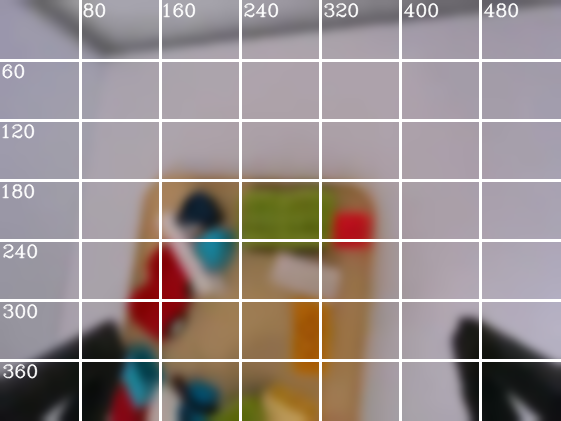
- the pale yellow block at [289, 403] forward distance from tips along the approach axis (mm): 126
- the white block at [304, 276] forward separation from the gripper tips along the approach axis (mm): 192
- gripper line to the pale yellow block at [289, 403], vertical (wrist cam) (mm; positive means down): 209
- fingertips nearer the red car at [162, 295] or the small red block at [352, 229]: small red block
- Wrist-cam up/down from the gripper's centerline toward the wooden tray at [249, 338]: down
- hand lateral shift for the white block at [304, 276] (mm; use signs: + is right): 15
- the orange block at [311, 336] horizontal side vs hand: right
